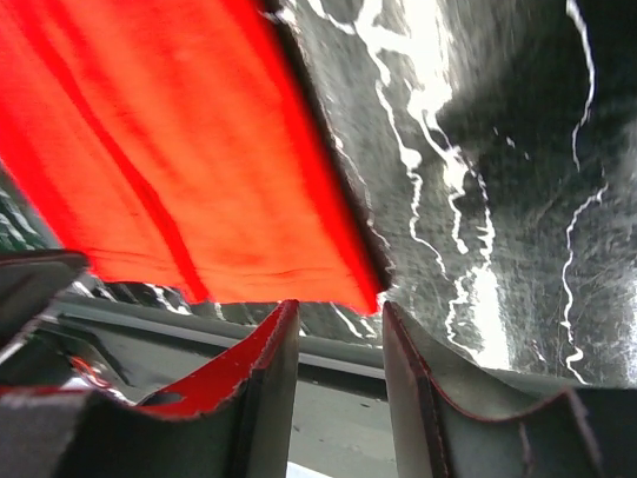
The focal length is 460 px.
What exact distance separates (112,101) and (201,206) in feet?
0.194

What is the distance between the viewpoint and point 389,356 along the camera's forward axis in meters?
0.131

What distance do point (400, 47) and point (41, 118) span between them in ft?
0.678

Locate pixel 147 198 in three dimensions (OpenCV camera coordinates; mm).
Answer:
(-87, -21, 240)

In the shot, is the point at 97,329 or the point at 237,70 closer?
the point at 237,70

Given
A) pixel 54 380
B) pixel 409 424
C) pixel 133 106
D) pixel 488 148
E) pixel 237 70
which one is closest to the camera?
pixel 409 424

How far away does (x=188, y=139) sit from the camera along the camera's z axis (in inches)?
7.78

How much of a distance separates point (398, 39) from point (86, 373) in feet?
1.674

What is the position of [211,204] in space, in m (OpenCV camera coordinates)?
(-0.049, -0.016, 0.217)

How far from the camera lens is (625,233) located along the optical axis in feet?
0.424

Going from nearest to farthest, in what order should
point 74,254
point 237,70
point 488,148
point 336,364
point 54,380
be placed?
point 488,148 < point 237,70 < point 336,364 < point 74,254 < point 54,380

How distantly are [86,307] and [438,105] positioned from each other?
0.391 meters

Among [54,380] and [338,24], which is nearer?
[338,24]

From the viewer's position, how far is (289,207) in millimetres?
190

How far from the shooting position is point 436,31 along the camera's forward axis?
4.92 inches

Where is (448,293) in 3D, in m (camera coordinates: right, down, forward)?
(0.052, 0.022, 0.181)

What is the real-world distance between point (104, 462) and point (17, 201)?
1.238ft

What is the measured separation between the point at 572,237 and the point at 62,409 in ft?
0.471

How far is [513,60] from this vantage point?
0.389 ft

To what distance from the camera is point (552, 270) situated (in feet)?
0.489

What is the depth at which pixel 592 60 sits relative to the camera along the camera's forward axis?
109 millimetres

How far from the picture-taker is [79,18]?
18.9cm
